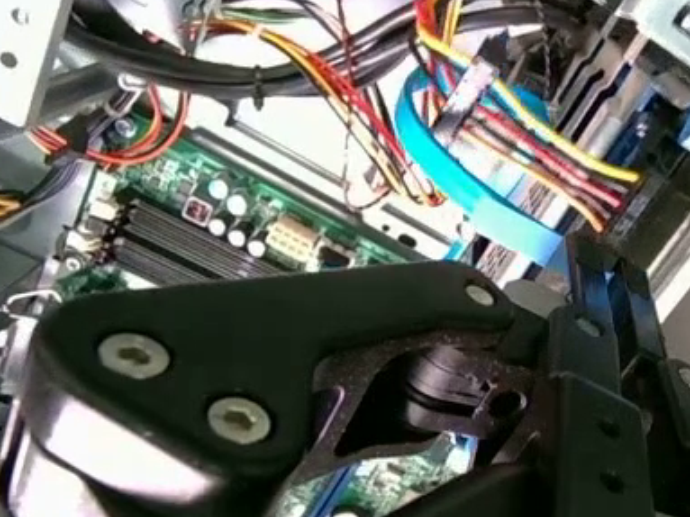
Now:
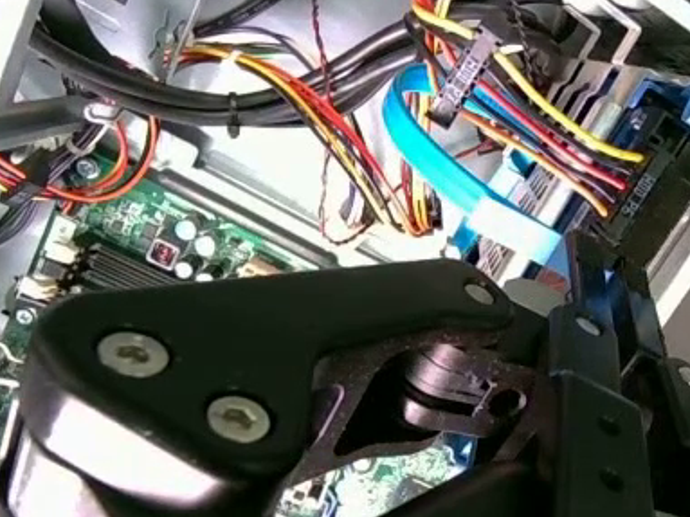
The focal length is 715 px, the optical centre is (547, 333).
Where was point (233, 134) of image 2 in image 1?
[258, 105]
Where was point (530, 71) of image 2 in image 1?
[548, 51]
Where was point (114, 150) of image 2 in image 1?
[150, 109]
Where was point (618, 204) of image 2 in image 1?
[613, 219]
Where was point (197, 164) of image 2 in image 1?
[228, 123]
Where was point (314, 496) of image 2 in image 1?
hidden
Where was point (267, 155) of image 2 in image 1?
[295, 115]
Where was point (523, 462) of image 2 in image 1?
on the gripper
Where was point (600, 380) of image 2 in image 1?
on the gripper
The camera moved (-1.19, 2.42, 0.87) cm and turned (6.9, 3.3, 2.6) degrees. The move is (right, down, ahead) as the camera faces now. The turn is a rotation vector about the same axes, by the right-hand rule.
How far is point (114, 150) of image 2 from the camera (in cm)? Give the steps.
Same point in image 1: (150, 109)
Lens distortion: small
Corrected for the turn = (150, 109) rotated by (-6.9, -3.3, -2.6) degrees = (99, 214)
Disparity in y = 214 - 150 = 64 px
Pixels from centre = 214 - 333 = -119 px
Depth = (focal length × move down - pixels from centre × move ahead) / disparity = (715 × 2.42 - (-119) × 0.87) / 64 = (1730.3 - (-103.53)) / 64 = 1833.83 / 64 = 28.7 cm
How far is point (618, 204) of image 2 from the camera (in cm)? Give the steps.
Same point in image 1: (613, 219)
Lens distortion: small
Corrected for the turn = (613, 219) rotated by (-6.9, -3.3, -2.6) degrees = (568, 304)
Disparity in y = 304 - 204 = 100 px
Pixels from centre = 304 - 333 = -29 px
Depth = (focal length × move down - pixels from centre × move ahead) / disparity = (715 × 2.42 - (-29) × 0.87) / 100 = (1730.3 - (-25.23)) / 100 = 1755.53 / 100 = 17.6 cm
